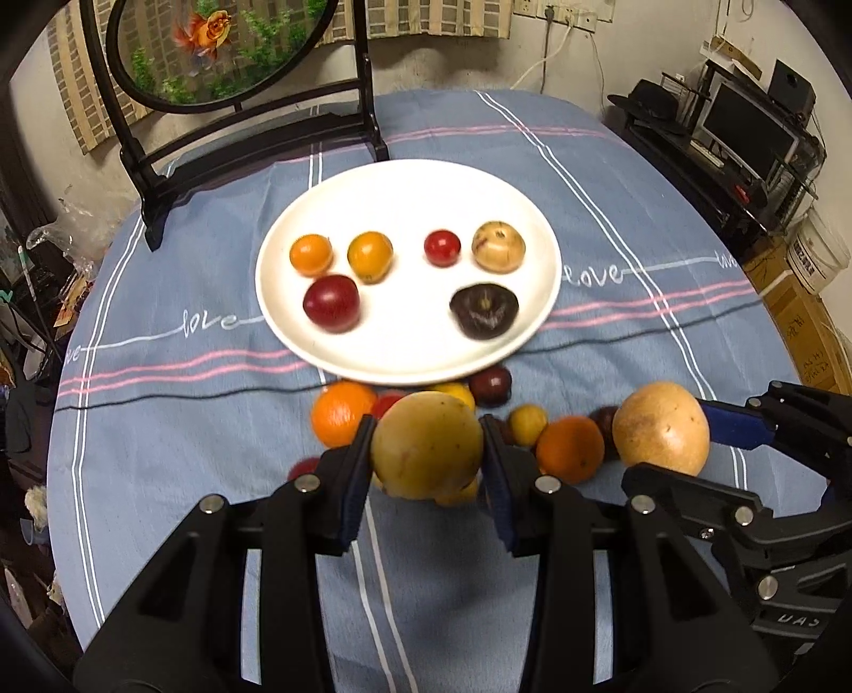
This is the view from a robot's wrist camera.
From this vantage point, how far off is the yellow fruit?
Roughly 9.3 cm.

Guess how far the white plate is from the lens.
32.0 cm.

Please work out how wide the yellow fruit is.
About 3.5 cm, judging by the image.

